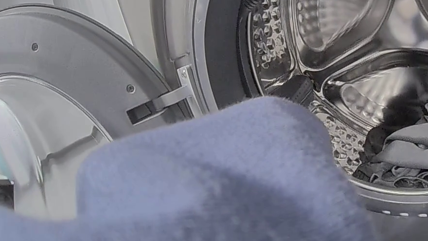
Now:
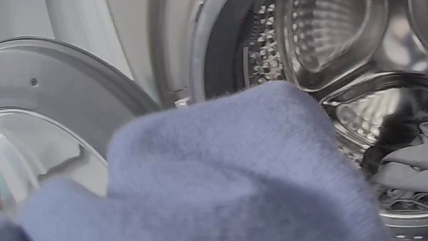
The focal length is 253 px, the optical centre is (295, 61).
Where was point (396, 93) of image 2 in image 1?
[401, 74]
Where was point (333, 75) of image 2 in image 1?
[337, 53]
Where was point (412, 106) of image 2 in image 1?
[417, 88]
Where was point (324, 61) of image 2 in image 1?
[328, 40]
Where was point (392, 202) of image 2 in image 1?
[395, 180]
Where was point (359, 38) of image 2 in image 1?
[364, 17]
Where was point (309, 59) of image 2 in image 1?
[313, 38]
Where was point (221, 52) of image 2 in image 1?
[223, 14]
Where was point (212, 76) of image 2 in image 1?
[214, 40]
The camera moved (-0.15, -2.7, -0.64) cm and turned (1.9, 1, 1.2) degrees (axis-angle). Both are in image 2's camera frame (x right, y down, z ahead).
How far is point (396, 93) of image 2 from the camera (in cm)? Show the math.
In image 1: (401, 74)
Lens distortion: too large to triangulate
Depth by eye: about 48.1 cm
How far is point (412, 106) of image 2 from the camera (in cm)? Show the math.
In image 1: (417, 88)
Lens distortion: too large to triangulate
Depth by eye: about 47.5 cm
